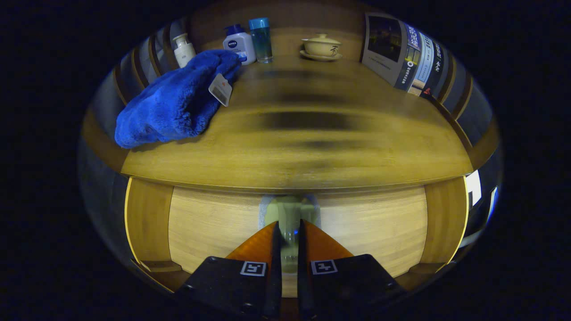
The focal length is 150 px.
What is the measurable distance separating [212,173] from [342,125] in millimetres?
112

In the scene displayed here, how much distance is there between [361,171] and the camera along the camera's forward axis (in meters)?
0.093

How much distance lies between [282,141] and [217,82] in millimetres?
106

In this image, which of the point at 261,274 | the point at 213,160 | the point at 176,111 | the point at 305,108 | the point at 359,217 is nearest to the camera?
the point at 261,274

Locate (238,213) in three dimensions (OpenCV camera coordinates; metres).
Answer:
(-0.077, 0.080, 0.198)

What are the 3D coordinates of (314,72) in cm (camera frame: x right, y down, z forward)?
(3.5, -16.0, 17.2)

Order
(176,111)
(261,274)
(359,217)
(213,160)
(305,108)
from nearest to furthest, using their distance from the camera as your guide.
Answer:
(261,274), (176,111), (213,160), (305,108), (359,217)

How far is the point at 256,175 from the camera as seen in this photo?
9.4 centimetres

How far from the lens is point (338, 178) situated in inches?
3.59

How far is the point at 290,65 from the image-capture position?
193 mm

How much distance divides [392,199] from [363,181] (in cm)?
16.7

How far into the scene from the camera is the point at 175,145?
112mm

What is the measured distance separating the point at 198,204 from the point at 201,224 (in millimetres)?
39

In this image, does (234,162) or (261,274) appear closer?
(261,274)

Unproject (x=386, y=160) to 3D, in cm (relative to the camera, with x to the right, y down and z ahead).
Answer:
(7.5, -0.5, 9.5)

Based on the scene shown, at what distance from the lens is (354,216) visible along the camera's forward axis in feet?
0.609

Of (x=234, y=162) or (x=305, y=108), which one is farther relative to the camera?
(x=305, y=108)

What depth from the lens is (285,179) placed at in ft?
0.303

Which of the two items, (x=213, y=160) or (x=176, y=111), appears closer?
(x=176, y=111)

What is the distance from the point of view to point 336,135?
108 mm

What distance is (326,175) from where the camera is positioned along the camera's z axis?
0.303 feet

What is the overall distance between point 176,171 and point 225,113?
8.0 centimetres

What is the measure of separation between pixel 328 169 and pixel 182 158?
0.121 m
